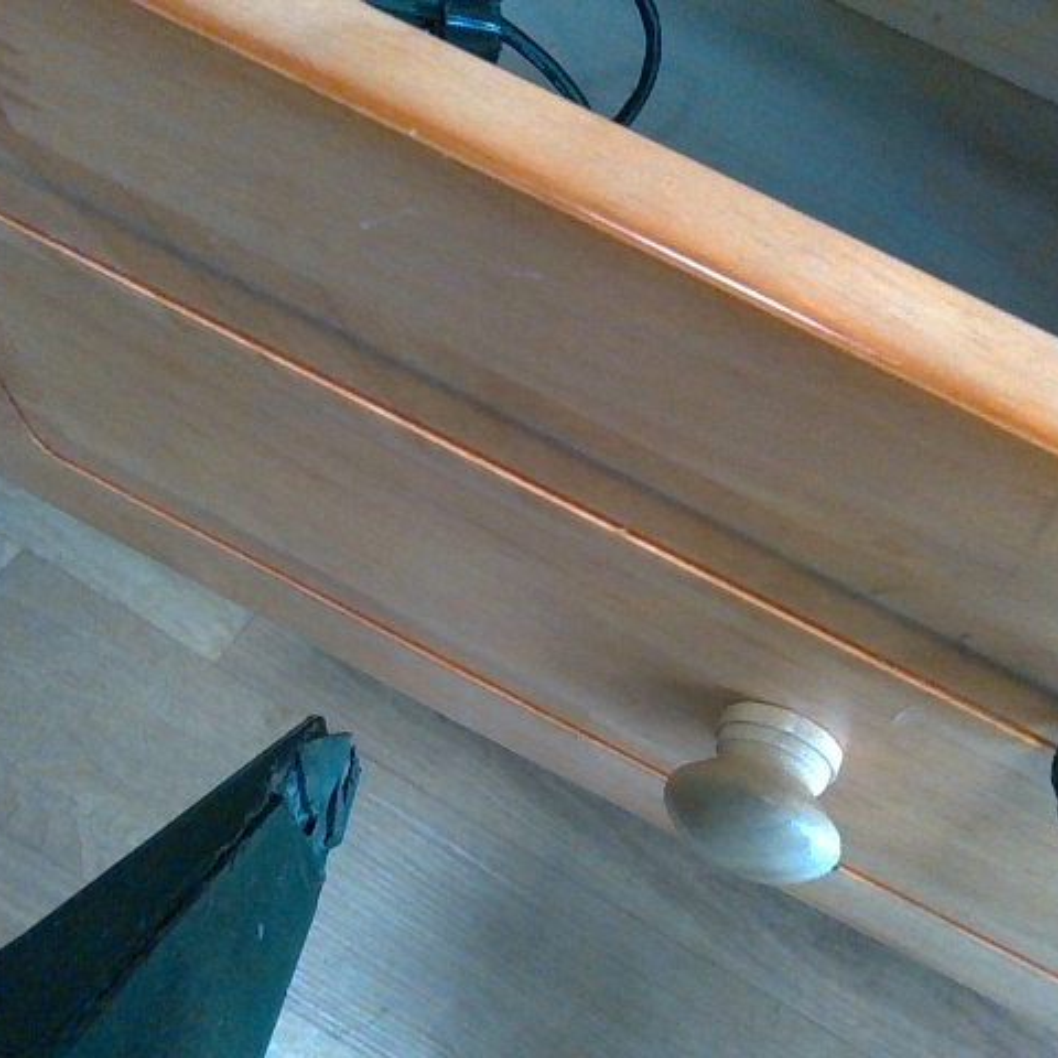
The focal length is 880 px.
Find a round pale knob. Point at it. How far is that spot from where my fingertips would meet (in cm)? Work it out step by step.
Where the fingertips would meet: pixel (676, 736), depth ≈ 10.0 cm
Round pale knob: pixel (746, 805), depth ≈ 11.0 cm
Forward = object depth - fingertip depth = 11.0 - 10.0 = 1.0 cm
Right of the fingertips ≈ 1.0 cm
Down from the fingertips ≈ 1.1 cm
Distance = √(forward² + right² + down²) = √(1.0² + 1.0² + 1.1²) = 1.8 cm
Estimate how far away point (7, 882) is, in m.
0.39
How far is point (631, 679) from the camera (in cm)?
13.1
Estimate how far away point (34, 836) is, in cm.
39.8
